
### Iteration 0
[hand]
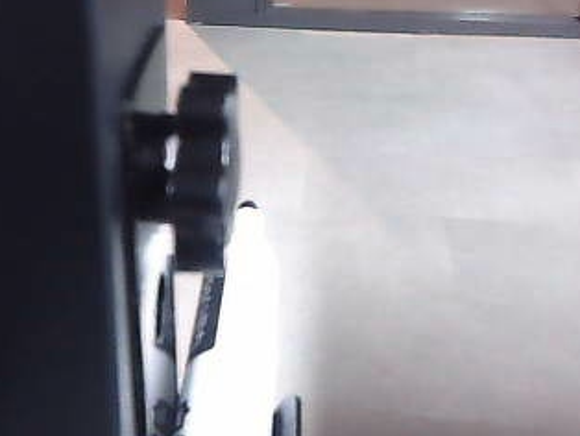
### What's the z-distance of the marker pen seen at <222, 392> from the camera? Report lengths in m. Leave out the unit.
0.13

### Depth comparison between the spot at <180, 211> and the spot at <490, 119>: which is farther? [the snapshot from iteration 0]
spot at <490, 119>


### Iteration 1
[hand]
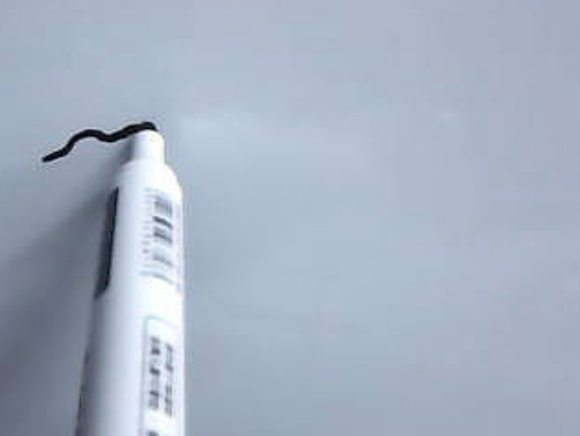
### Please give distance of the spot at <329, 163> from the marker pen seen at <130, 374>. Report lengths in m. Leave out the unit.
0.08

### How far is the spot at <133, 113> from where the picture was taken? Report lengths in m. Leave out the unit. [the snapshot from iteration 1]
0.18

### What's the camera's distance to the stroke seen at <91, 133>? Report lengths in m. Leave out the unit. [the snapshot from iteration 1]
0.18

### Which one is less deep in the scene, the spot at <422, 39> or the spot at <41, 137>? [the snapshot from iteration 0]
spot at <41, 137>

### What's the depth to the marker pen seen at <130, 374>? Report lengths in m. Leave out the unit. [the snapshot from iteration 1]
0.11

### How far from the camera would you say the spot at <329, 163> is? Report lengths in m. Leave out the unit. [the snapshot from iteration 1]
0.17

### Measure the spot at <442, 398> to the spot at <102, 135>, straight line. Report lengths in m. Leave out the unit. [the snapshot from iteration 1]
0.09

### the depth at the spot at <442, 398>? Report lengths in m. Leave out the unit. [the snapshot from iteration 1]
0.19

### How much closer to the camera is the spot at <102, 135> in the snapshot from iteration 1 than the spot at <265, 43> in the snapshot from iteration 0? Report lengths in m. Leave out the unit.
2.22

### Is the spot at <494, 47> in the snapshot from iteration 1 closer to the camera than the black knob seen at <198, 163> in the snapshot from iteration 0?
nope

